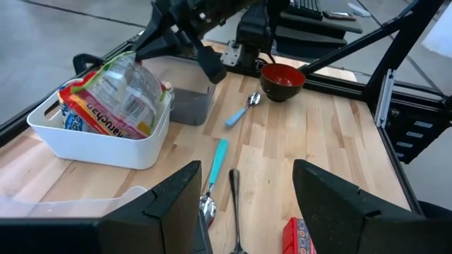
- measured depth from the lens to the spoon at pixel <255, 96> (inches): 23.1
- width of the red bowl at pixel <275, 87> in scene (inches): 4.0
